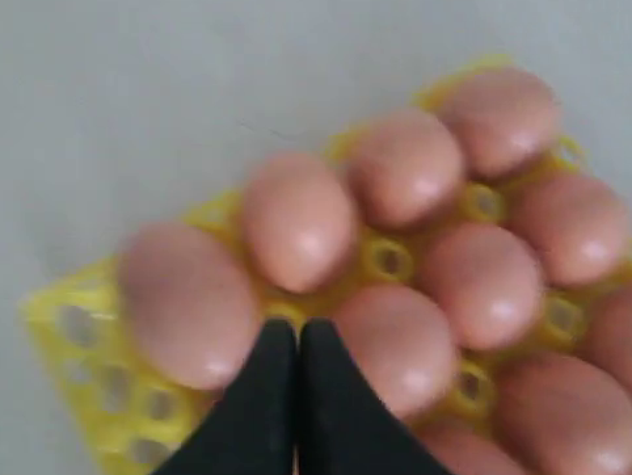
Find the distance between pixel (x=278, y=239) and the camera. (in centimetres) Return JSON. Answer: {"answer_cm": 20.6}
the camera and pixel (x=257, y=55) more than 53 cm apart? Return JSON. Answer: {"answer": false}
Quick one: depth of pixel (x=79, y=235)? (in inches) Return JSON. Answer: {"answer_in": 10.1}
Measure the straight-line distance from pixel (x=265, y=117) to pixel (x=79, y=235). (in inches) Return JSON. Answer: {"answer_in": 3.7}
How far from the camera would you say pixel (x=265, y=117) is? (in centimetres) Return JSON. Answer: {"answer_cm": 28.5}
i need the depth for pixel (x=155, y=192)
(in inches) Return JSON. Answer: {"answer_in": 10.5}
